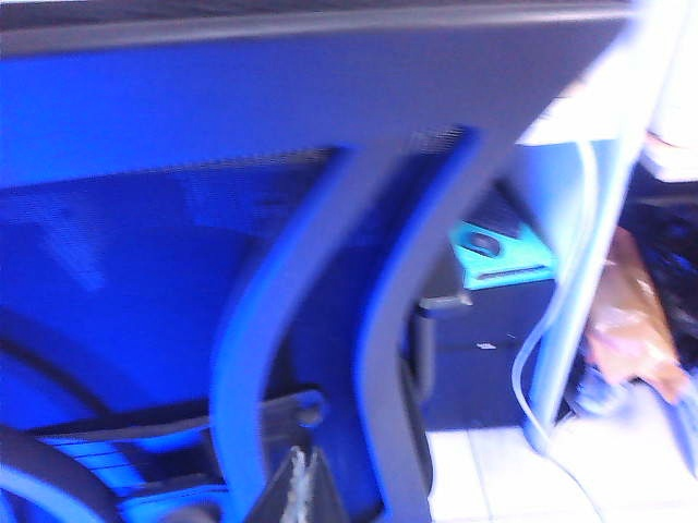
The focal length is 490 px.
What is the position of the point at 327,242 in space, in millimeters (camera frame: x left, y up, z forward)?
(12, 7, 209)

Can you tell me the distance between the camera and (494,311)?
0.95m

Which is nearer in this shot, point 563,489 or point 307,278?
point 307,278

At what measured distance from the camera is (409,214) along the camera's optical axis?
26.0cm

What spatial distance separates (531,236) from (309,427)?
0.63 m

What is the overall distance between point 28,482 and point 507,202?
0.93 m

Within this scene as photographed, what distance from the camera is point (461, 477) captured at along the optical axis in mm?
1120

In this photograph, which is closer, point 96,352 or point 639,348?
point 96,352

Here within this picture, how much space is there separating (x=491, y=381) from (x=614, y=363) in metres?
0.25

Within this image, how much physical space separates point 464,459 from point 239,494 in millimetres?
887

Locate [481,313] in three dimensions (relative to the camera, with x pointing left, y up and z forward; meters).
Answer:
(-0.242, -0.103, 0.953)

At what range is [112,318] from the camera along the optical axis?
321 mm

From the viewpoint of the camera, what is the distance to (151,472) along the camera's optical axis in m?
0.46

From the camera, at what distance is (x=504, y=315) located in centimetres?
95.8

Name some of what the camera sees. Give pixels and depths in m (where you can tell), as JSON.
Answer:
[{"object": "chair", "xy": [273, 121]}, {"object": "teal box", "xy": [497, 252], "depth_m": 0.912}, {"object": "hanging cable", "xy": [518, 371]}]

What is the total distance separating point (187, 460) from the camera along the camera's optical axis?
0.45m

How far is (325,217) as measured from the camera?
0.20 m
